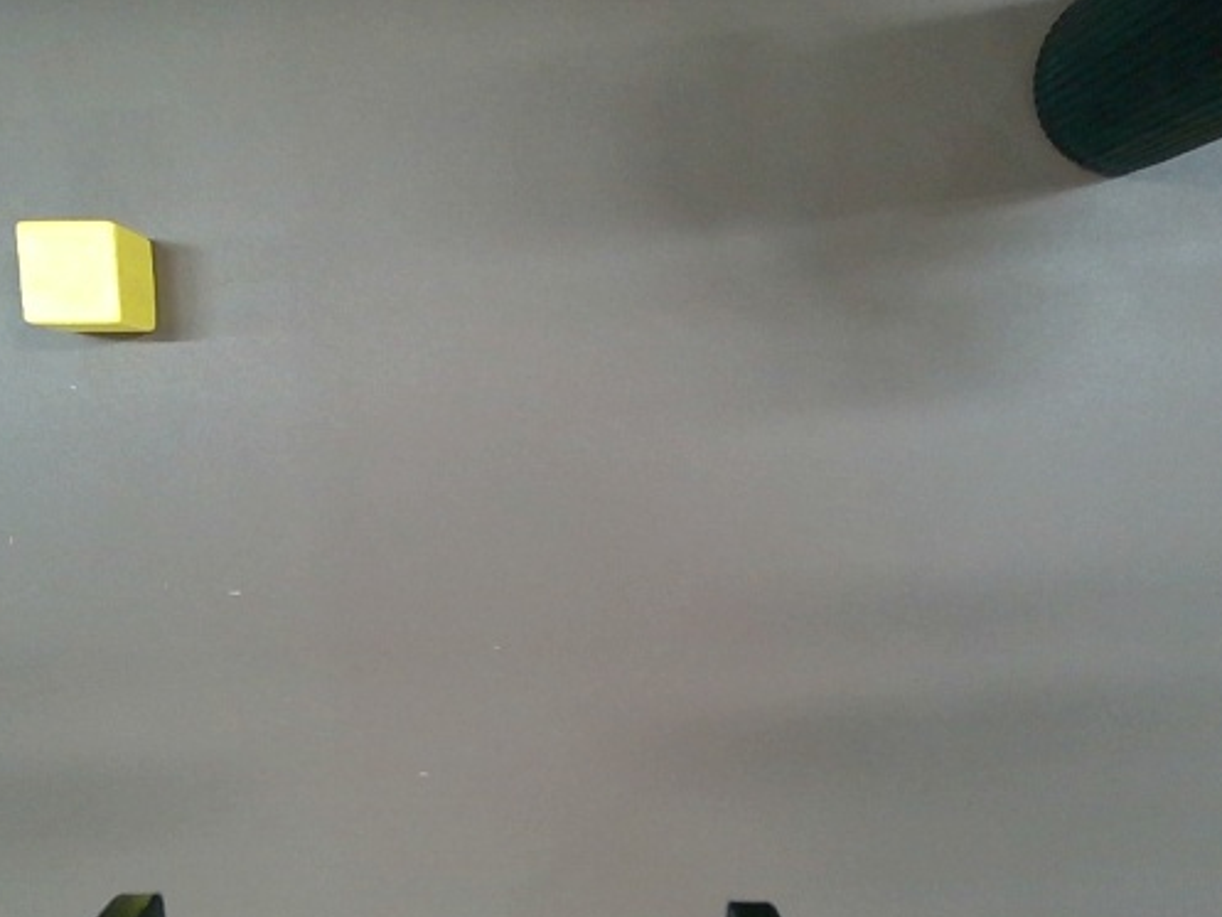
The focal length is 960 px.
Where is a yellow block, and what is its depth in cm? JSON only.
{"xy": [87, 274], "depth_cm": 46.6}
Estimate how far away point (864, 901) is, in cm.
57.7
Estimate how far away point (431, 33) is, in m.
0.493
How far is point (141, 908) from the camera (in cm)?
14.3
